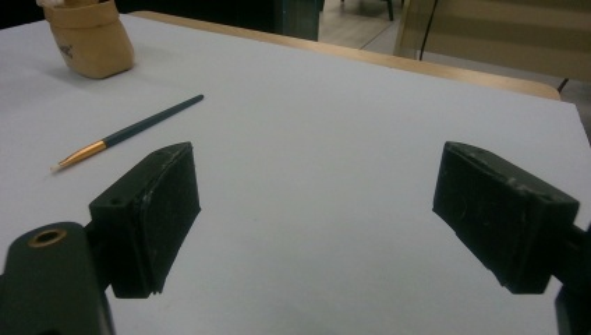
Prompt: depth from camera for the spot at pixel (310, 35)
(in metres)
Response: 2.042 m

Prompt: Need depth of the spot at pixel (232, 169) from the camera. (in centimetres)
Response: 23.7 cm

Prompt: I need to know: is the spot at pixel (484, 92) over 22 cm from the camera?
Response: Yes

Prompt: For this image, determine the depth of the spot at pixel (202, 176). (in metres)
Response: 0.231 m

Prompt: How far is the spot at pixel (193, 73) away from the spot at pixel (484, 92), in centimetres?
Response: 34.0 cm

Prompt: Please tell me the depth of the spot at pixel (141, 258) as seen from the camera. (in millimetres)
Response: 71 mm

